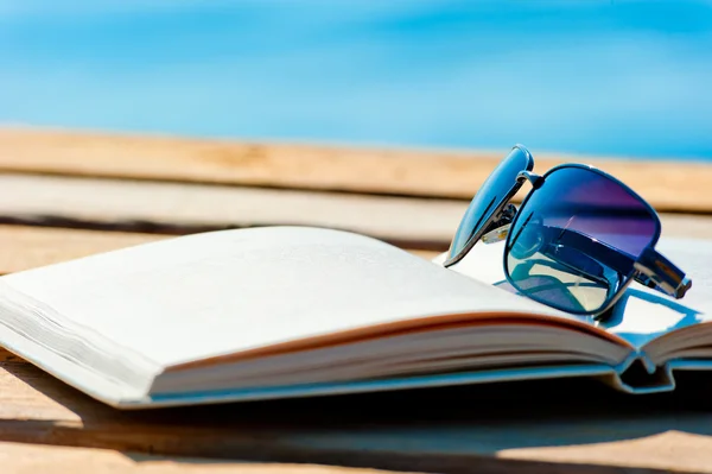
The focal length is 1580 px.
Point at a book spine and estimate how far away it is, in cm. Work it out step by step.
Pixel: (642, 375)
Endpoints: (605, 375), (674, 378)
Apparent size = sqrt((674 - 605)^2 + (378 - 375)^2) = 69 px
Physical size ≈ 2.1 cm
Distance from the camera = focal length * physical size / apparent size = 1580 * 2.1 / 69 = 48.1 cm
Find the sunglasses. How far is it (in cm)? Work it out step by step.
Pixel: (569, 235)
Endpoints: (471, 202), (690, 280)
Apparent size = sqrt((690 - 471)^2 + (280 - 202)^2) = 232 px
Physical size ≈ 7.7 cm
Distance from the camera = focal length * physical size / apparent size = 1580 * 7.7 / 232 = 52.4 cm
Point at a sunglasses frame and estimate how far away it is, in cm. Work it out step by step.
Pixel: (514, 215)
Endpoints: (495, 208), (690, 282)
Apparent size = sqrt((690 - 495)^2 + (282 - 208)^2) = 209 px
Physical size ≈ 7.2 cm
Distance from the camera = focal length * physical size / apparent size = 1580 * 7.2 / 209 = 54.4 cm
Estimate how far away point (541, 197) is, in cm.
54.2
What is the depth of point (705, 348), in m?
0.479
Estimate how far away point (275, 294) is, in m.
0.472
